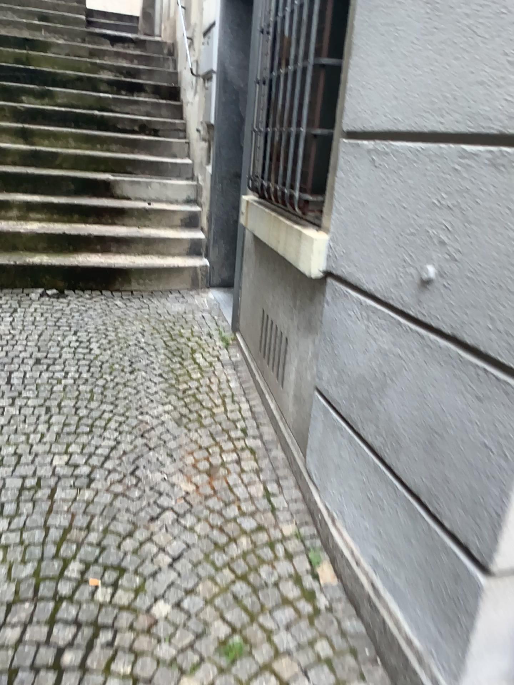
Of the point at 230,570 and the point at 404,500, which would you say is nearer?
the point at 404,500

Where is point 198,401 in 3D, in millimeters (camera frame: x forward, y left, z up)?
(2600, 265, -304)

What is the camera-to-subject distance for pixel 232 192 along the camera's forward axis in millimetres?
4043

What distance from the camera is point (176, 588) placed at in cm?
161

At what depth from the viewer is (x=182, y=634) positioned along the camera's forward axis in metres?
1.47

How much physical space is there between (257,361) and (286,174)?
3.12 ft

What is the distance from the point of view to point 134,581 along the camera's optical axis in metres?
1.62

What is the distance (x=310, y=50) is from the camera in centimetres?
176

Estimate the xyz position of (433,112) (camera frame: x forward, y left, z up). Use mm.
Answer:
(1253, -392, 491)

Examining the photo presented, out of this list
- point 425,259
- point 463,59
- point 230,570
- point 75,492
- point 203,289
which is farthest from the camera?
point 203,289

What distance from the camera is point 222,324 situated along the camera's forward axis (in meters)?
3.48

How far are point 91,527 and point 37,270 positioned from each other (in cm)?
261

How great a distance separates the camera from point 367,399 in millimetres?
1564

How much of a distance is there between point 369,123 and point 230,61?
2.81 m

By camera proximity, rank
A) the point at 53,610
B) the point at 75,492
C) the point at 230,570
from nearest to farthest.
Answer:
the point at 53,610 → the point at 230,570 → the point at 75,492

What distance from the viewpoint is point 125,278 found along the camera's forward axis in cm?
417

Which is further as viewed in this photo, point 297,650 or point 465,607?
point 297,650

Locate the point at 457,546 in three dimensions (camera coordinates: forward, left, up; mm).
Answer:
(1191, -423, -442)

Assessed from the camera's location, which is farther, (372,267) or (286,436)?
(286,436)

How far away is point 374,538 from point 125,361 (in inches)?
69.1

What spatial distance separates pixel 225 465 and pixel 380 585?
2.67 feet

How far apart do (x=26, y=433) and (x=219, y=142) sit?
271 centimetres

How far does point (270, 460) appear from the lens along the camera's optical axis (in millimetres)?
2189
